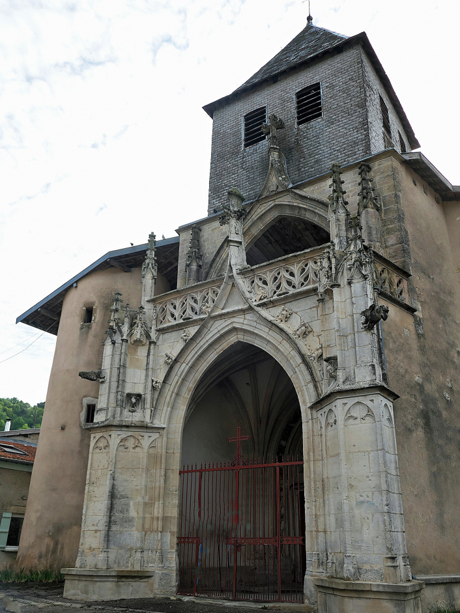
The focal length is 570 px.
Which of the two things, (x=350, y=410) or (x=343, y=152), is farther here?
(x=343, y=152)

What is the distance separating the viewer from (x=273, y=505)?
12.8 meters

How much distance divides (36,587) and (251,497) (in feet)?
15.8

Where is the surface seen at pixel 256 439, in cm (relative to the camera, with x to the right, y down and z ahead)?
(63, 316, 1367)

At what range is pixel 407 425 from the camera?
28.2ft

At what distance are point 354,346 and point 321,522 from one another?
243cm

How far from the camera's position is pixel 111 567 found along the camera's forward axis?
30.3ft

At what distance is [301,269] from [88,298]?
731 centimetres

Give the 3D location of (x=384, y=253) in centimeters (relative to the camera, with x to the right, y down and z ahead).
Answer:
(295, -102, 1101)

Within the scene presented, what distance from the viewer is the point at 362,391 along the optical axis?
7570 millimetres

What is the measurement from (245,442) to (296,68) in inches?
411

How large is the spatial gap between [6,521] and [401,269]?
12026 mm

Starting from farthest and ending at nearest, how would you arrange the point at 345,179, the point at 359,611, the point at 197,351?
1. the point at 345,179
2. the point at 197,351
3. the point at 359,611

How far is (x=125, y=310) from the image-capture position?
1128cm

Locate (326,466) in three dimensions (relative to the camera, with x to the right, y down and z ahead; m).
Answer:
(1.32, 2.21, 7.89)

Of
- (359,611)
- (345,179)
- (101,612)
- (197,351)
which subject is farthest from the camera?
(345,179)

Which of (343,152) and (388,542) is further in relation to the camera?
(343,152)

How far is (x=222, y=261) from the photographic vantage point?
45.1 feet

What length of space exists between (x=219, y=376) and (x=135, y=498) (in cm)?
324

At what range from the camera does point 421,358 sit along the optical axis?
31.6 ft

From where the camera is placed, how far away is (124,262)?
49.8ft

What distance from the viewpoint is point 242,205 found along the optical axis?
47.0 feet

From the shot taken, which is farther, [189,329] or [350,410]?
[189,329]
